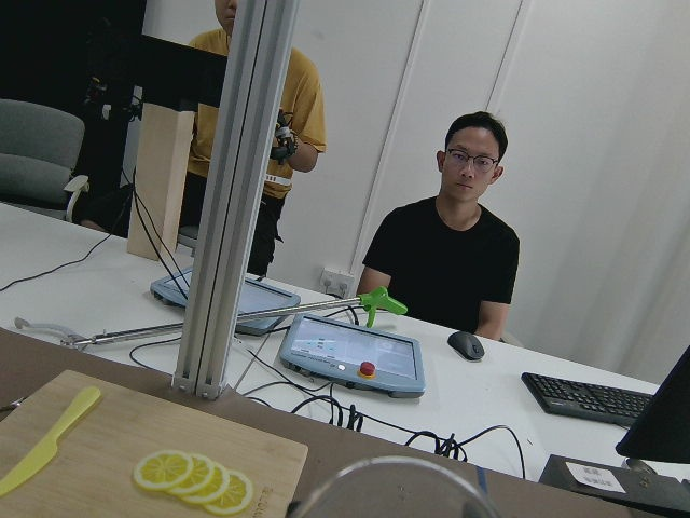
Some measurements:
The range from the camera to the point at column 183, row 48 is 1.2 m.
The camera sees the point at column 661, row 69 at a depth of 2.2 m.
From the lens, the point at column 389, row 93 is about 2.4 m away.
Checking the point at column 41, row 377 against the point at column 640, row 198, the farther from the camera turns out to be the point at column 640, row 198.
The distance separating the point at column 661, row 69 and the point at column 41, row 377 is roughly 2.6 m.
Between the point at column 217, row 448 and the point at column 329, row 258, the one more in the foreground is the point at column 217, row 448.
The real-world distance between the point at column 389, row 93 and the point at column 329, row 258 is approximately 0.9 m.
